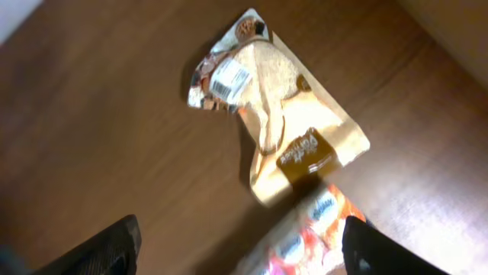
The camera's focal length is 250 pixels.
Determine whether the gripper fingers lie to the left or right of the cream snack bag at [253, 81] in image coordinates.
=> left
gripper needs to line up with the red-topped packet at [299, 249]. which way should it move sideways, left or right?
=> right
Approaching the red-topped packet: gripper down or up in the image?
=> down
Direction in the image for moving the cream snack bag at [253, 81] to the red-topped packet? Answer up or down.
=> down
